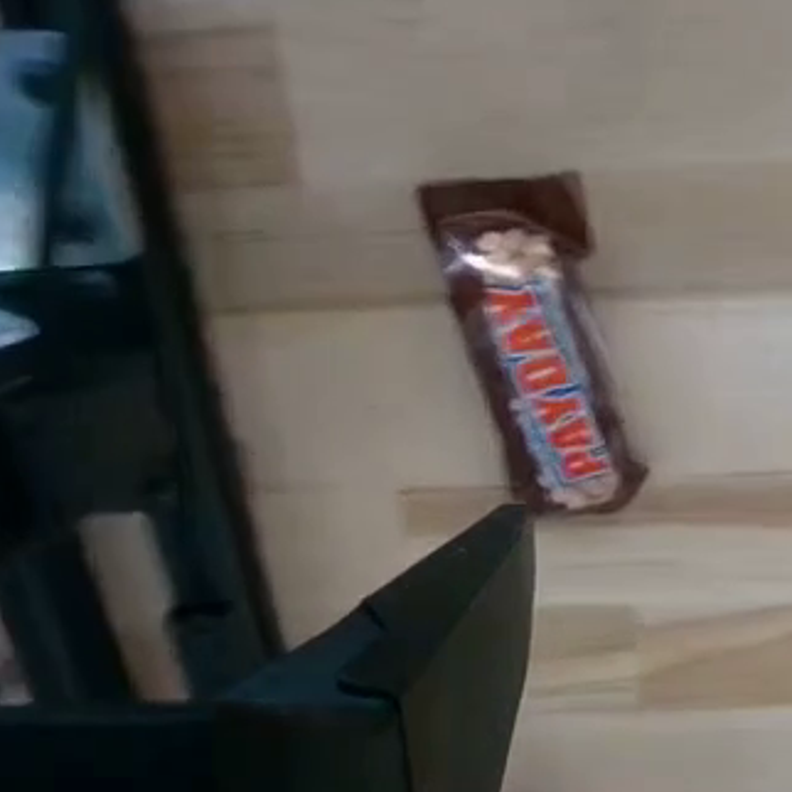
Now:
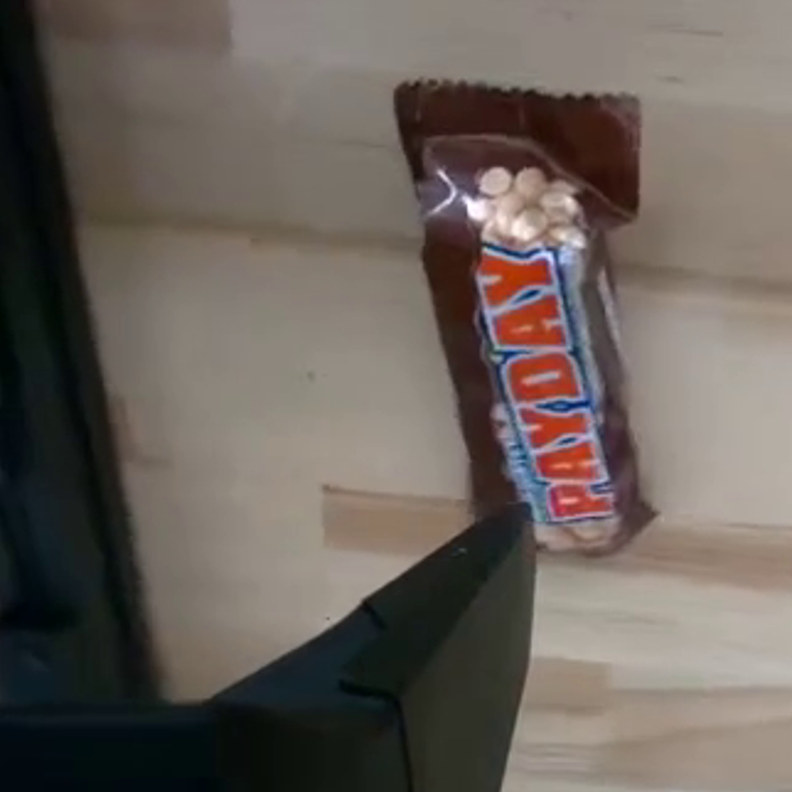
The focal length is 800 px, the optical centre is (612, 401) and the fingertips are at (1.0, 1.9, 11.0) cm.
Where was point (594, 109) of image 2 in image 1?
[553, 183]
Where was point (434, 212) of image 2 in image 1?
[449, 269]
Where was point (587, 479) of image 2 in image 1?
[587, 445]
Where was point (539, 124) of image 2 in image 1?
[517, 198]
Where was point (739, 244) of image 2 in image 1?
[681, 261]
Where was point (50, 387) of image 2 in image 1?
[202, 431]
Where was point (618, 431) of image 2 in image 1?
[606, 407]
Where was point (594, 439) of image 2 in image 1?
[587, 414]
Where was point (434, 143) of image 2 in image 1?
[443, 223]
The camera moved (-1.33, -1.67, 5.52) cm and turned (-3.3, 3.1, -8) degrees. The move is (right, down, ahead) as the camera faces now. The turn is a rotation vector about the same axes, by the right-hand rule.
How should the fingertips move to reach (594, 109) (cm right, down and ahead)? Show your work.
Same point in image 1: (553, 183)
Lens distortion: small
Corrected for the turn = (553, 183) rotated by (3.3, -3.1, 8) degrees = (543, 122)
Shift in x = 543 - 594 = -51 px
Pixels from centre = 543 - 612 = -69 px
Depth = (focal length * move right - pixels from centre * move ahead) / shift = (800 * (-1.33) - (-69) * 5.52) / (-51) = (-1064 - (-380.88)) / (-51) = -683.12 / (-51) = 13.4 cm
Right of the camera = (x - centre x) * depth / focal length = (594 - 612) * 13.4 / 800 = -0.3 cm
Down from the camera = (y - centre y) * depth / focal length = (109 - 401) * 13.4 / 800 = -4.9 cm
Offset = (right, down, depth) - fingertips = (-0.3, -4.9, 13.4) - (1.0, 1.9, 11.0) = (-1.3, -6.8, 2.4) cm
If I closed now, would that point be between the fingertips? no
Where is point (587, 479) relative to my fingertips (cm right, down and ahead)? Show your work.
Same point in image 1: (587, 445)
Lens distortion: small
Corrected for the turn = (587, 445) rotated by (3.3, -3.1, 8) degrees = (541, 392)
Shift in y = 392 - 479 = -87 px
Pixels from centre = 392 - 401 = -9 px
Depth = (focal length * move down - pixels from centre * move ahead) / shift = (800 * (-1.67) - (-9) * 5.52) / (-87) = (-1336 - (-49.68)) / (-87) = -1286.32 / (-87) = 14.8 cm
Right of the camera = (x - centre x) * depth / focal length = (587 - 612) * 14.8 / 800 = -0.5 cm
Down from the camera = (y - centre y) * depth / focal length = (479 - 401) * 14.8 / 800 = 1.4 cm
Offset = (right, down, depth) - fingertips = (-0.5, 1.4, 14.8) - (1.0, 1.9, 11.0) = (-1.5, -0.5, 3.8) cm
If I closed now, would that point be between the fingertips? no
